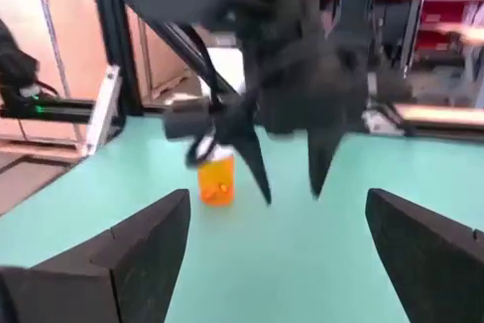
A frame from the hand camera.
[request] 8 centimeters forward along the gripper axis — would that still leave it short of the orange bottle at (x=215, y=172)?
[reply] yes
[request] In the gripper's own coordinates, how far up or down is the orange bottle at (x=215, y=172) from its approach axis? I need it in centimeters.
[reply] 9 down
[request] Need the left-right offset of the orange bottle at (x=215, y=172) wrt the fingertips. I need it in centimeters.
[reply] 4 left
